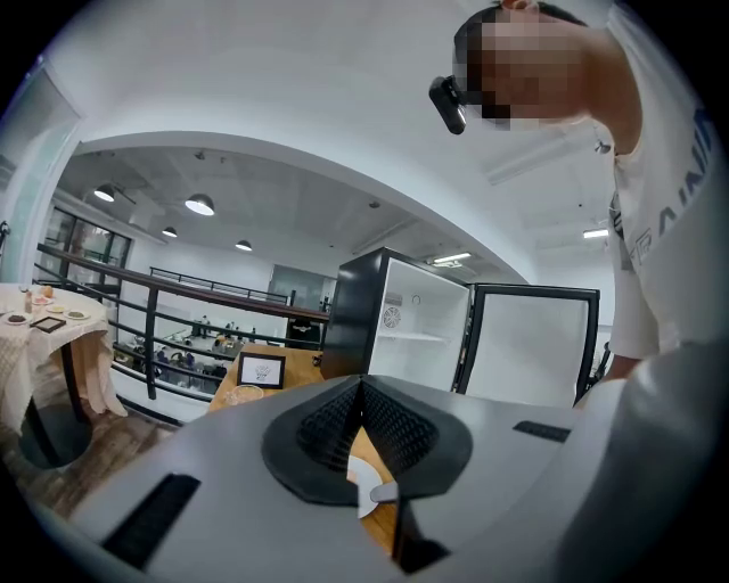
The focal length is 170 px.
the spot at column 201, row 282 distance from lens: 456 cm.
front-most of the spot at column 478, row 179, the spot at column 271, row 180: The spot at column 478, row 179.
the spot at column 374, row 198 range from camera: 292 cm.
